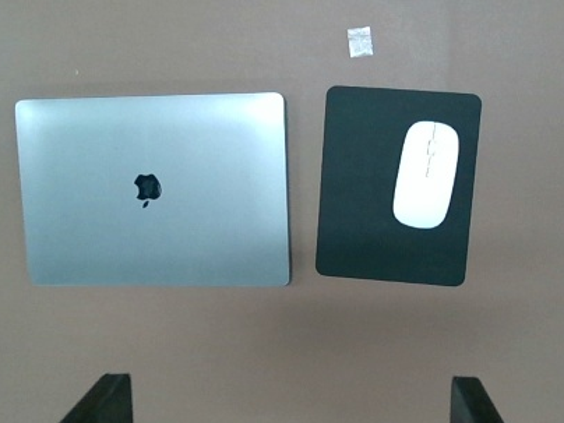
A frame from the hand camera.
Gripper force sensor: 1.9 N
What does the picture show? A closed silver laptop lies on a brown surface beside a black mat with a white mouse on it, with a small whitish scrap above the mat.
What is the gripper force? 1.9 N
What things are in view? A laptop, a mouse, a black mat, a small whitish scrap and two dark gripper tips.
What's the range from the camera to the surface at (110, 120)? 60.8 cm
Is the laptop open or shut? Shut
